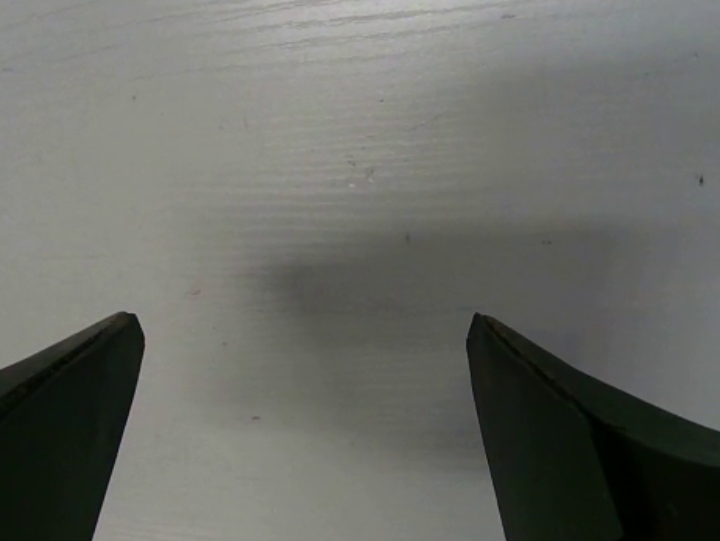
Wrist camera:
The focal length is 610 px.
Looking at the surface at x=661, y=128 and the surface at x=569, y=510, the camera sits closer to the surface at x=569, y=510.
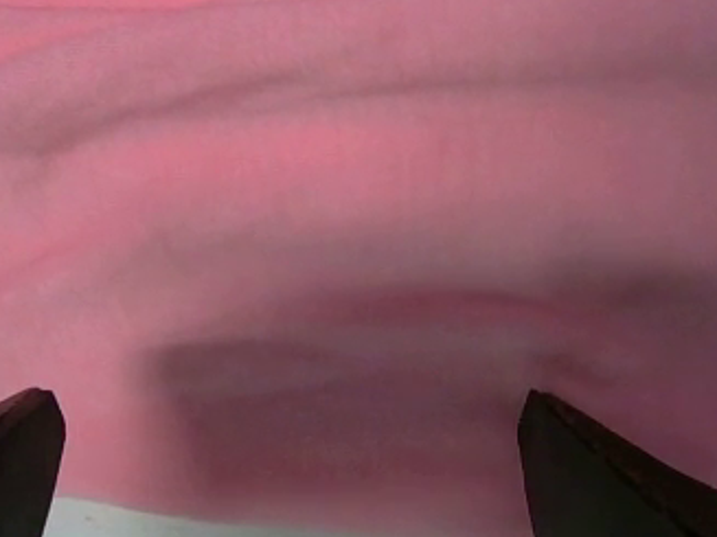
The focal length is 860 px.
Looking at the surface at x=145, y=36 and the surface at x=108, y=498, the camera sits closer to the surface at x=145, y=36.
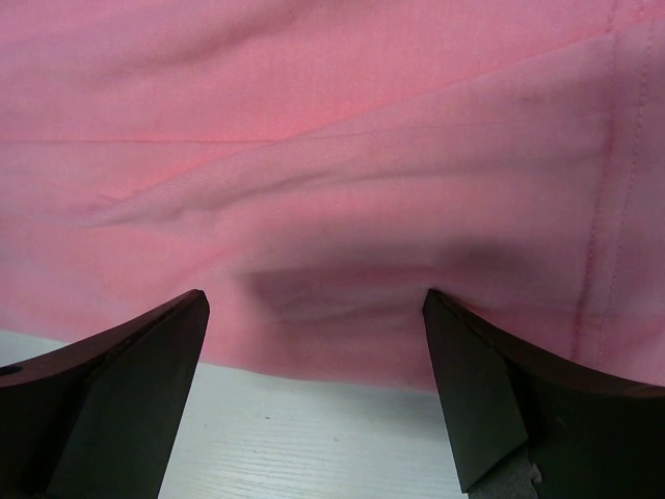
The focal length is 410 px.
Looking at the surface at x=640, y=113 and the surface at x=281, y=72, the camera sits closer to the surface at x=640, y=113.
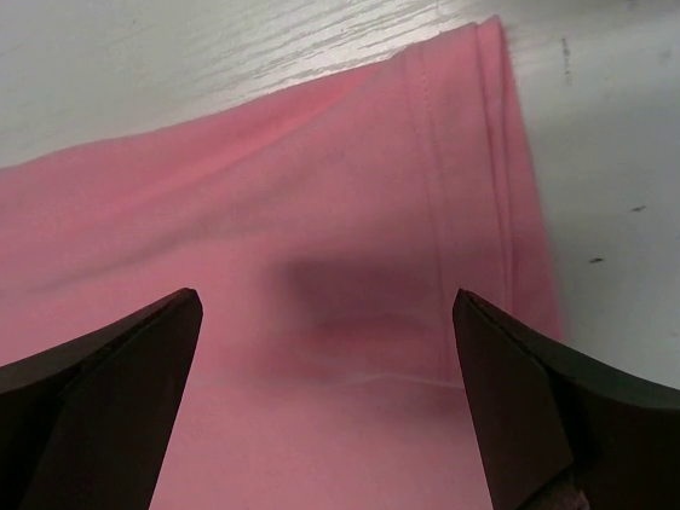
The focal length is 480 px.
Looking at the surface at x=142, y=256 and the surface at x=641, y=128, the camera sits closer to the surface at x=641, y=128.
